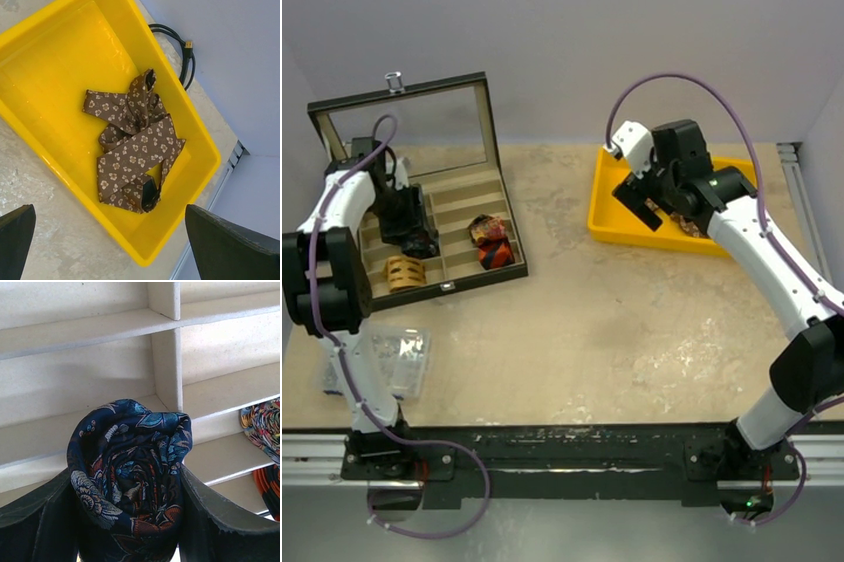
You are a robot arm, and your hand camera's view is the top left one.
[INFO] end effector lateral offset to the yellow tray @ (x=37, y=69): left: 101 mm
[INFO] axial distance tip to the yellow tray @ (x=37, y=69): 248 mm
